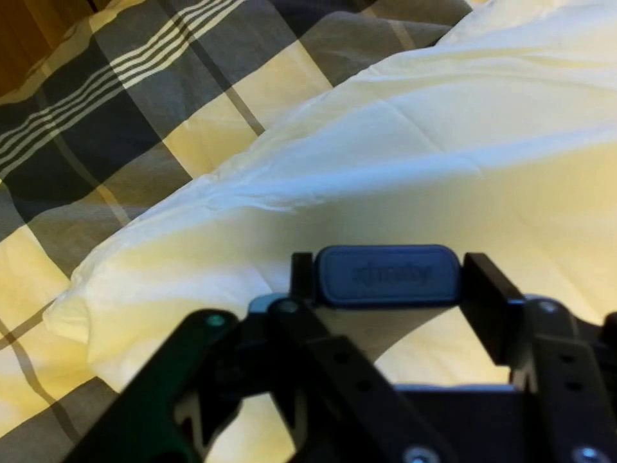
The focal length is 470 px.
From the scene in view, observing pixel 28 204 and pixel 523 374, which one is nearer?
pixel 523 374

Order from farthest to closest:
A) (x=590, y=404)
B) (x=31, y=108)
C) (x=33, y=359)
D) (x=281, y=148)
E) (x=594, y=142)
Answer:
(x=31, y=108) → (x=33, y=359) → (x=281, y=148) → (x=594, y=142) → (x=590, y=404)

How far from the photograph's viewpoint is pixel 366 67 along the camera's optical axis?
0.43m

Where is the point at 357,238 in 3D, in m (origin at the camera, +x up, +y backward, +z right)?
(-0.005, -0.342, 0.035)

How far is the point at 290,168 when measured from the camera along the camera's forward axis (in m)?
0.38

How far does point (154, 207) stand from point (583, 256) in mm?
329

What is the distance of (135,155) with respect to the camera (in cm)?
43.6

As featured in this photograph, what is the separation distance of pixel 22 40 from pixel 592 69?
4.352 feet

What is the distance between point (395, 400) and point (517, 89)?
13.11 inches

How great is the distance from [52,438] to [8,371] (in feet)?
0.24

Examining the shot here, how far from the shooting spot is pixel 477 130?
1.138ft

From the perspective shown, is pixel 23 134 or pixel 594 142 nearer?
pixel 594 142

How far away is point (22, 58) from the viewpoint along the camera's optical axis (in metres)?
1.20

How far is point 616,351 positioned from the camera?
11.5 centimetres

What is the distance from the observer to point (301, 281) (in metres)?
0.14

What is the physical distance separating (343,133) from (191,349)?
0.30 m

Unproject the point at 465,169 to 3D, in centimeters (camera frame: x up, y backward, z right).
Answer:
(4.4, -33.4, 11.0)

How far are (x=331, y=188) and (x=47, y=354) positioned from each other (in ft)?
1.00

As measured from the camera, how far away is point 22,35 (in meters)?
1.20

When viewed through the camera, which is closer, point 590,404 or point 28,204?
point 590,404

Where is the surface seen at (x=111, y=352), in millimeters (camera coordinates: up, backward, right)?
(-95, -367, -154)

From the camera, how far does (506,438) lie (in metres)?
0.08

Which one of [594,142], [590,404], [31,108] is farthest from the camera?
[31,108]
